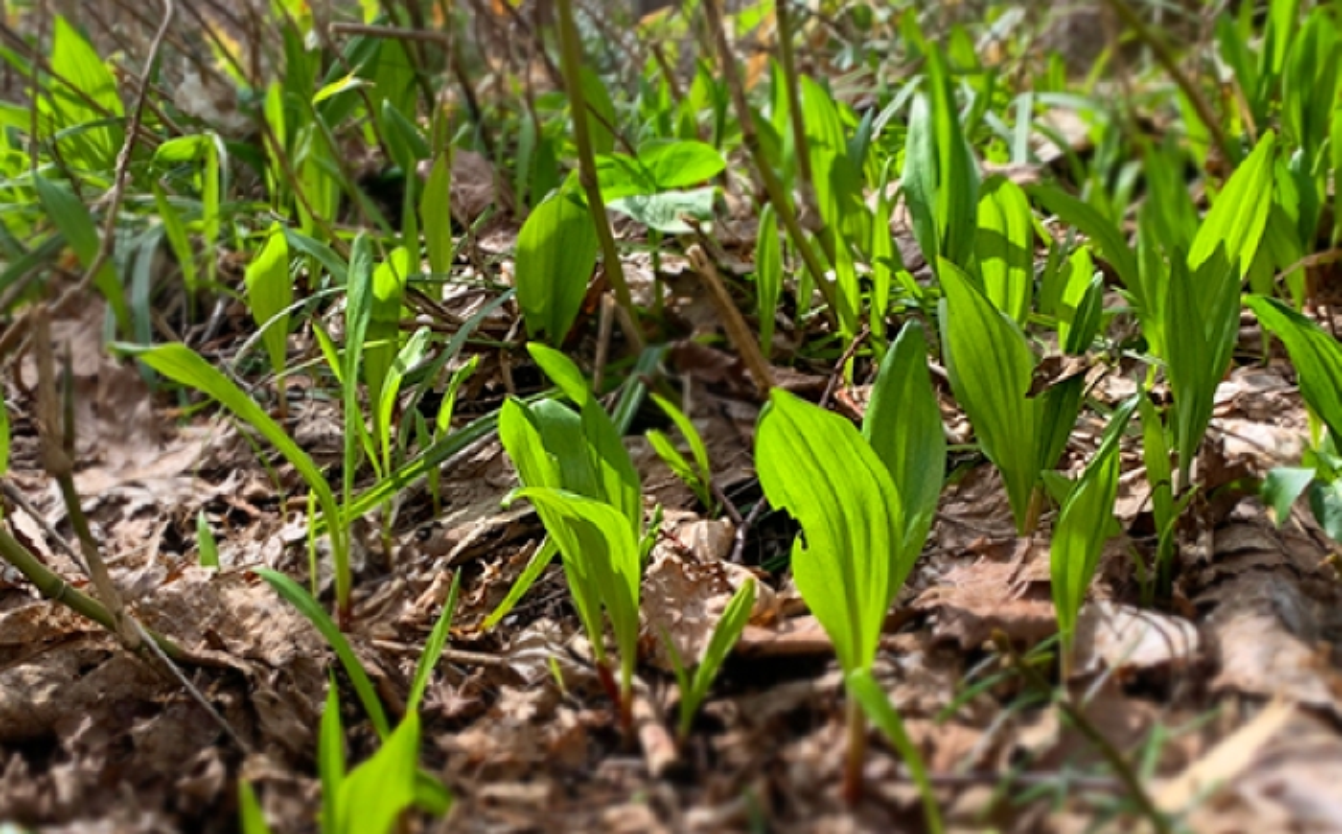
lens-to-upright green sprout at x=856, y=505 distance	51.0 centimetres.
the thin brown twig at x=733, y=321 distance to camera	71.3 centimetres.
depth of the dead stalk at x=66, y=470	49.9 centimetres.
distance from camera to the plant stem at x=856, y=752	46.1 centimetres.
the spot at x=41, y=693 z-depth	56.7 centimetres.
